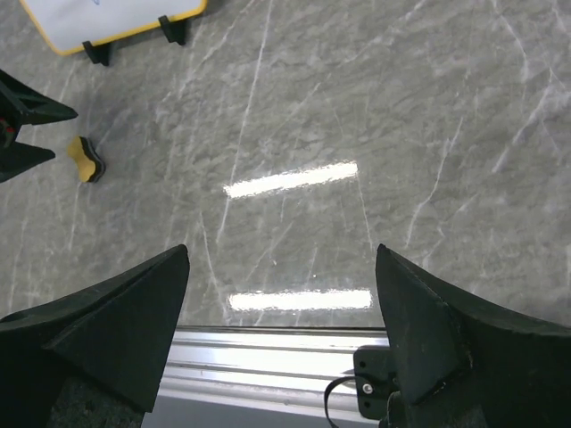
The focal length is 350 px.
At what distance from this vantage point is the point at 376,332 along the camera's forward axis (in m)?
0.359

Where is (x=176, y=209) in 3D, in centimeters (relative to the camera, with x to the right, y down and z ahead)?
(-15.6, -0.4, 46.9)

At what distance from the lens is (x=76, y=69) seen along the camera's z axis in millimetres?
560

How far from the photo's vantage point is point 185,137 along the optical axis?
464 millimetres

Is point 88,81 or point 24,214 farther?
point 24,214

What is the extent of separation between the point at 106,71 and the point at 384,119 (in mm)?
433

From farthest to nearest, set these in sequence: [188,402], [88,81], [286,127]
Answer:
[88,81]
[188,402]
[286,127]

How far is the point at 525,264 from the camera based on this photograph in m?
0.305

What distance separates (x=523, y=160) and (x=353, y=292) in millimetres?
201

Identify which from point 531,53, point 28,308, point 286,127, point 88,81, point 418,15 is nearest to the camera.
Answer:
point 531,53

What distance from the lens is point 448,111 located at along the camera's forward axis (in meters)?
0.331

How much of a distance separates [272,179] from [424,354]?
32.8cm

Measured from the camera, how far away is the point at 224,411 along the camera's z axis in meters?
0.435

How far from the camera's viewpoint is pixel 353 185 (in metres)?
0.369

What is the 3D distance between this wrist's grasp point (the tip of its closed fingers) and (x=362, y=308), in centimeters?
24.3

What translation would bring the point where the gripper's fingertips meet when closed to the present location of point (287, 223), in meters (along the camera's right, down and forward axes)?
(0.000, -0.006, 0.251)

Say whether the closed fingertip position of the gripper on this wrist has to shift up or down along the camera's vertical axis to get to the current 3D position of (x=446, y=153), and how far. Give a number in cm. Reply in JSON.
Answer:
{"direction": "up", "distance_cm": 7.4}

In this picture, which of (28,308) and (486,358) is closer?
(486,358)

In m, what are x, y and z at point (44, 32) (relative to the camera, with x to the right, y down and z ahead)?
(-0.375, -0.271, 0.523)

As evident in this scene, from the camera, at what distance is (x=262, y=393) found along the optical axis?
16.17 inches

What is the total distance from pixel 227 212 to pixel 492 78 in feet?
1.032

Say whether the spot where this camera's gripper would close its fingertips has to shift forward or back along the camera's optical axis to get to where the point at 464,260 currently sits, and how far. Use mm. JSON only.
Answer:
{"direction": "forward", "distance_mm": 176}

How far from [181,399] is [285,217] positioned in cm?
28.9

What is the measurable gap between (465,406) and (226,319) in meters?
0.392

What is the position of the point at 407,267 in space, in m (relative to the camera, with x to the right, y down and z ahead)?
(0.039, 0.019, 0.118)

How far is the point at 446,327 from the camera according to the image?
0.083 metres
